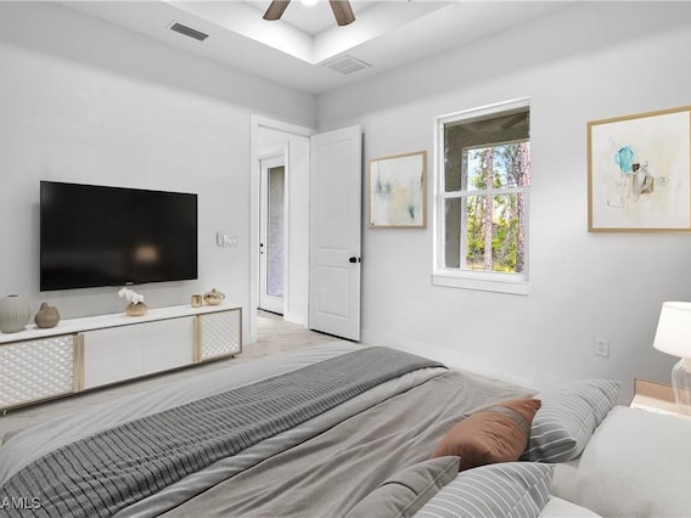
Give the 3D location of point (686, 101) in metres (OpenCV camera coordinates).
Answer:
(2.08, -0.96, 2.56)

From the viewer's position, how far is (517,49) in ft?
10.9

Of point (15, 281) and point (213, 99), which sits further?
point (213, 99)

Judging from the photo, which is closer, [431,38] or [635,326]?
[635,326]

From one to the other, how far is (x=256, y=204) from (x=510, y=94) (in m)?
2.60

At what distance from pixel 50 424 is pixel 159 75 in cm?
327

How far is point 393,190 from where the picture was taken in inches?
165

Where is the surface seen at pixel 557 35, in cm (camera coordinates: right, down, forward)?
(156, -164, 311)

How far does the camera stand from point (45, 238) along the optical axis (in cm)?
304

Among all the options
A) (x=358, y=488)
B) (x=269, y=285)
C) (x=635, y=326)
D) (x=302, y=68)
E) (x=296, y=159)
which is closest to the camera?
(x=358, y=488)

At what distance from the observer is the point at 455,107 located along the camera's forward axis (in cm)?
372

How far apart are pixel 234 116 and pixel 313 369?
321 cm

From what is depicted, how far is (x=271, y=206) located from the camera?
6.37 metres

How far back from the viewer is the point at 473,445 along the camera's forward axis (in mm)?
1063

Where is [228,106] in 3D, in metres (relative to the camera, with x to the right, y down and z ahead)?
(-1.17, -1.52, 4.19)

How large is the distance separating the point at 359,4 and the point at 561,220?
240cm

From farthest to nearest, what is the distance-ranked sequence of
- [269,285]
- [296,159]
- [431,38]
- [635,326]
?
[269,285] > [296,159] > [431,38] > [635,326]

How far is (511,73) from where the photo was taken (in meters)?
3.36

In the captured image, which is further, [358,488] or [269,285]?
[269,285]

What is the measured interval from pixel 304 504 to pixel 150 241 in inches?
124

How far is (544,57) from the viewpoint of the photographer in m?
3.17

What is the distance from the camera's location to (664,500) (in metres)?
0.94

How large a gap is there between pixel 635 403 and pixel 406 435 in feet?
4.79
